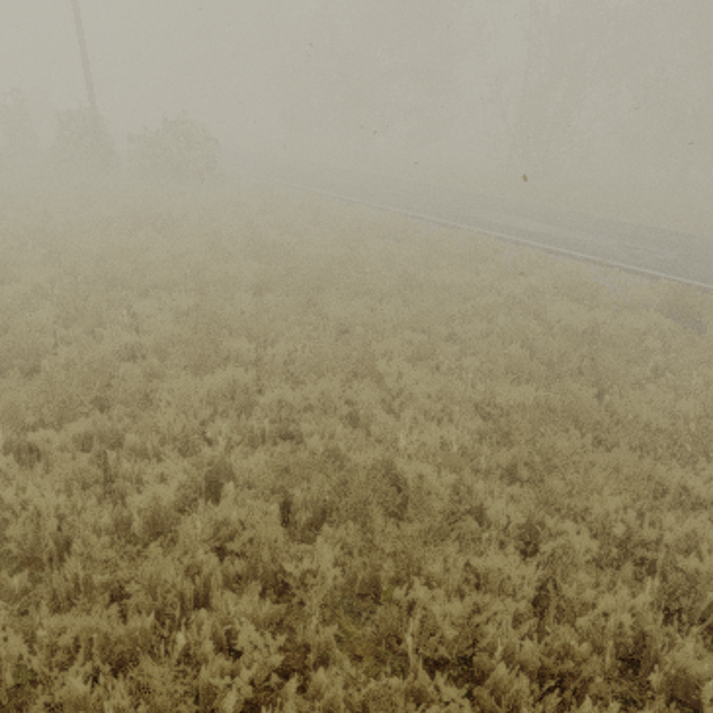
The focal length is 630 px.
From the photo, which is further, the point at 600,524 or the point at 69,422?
the point at 69,422

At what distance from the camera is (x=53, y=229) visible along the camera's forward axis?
44.4 ft

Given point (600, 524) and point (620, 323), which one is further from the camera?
point (620, 323)

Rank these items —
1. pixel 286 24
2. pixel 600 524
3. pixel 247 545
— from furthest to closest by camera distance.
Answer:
pixel 286 24 > pixel 600 524 > pixel 247 545

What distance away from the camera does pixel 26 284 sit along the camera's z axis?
10372 millimetres

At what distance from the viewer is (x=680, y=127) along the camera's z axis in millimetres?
33532

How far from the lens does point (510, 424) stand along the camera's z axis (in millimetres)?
7378

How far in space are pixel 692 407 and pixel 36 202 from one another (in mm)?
17143

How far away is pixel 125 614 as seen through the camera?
4.64 metres

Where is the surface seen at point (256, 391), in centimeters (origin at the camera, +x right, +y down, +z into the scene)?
(-136, 45, 823)

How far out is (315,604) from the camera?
16.3ft

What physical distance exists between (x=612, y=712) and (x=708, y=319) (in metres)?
9.81

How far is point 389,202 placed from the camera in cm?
2310

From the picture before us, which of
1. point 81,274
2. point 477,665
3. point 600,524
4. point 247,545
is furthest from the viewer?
point 81,274

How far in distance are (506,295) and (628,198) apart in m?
19.9

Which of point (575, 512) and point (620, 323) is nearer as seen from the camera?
point (575, 512)

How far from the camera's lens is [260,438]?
6.96 m

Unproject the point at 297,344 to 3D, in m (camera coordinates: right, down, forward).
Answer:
(-0.91, -0.19, 9.27)

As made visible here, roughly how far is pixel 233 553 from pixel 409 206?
19.0m

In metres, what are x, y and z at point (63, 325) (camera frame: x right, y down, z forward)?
(-4.66, -0.50, 9.29)

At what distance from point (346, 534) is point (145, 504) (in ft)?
5.79

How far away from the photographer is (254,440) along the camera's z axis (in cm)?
706
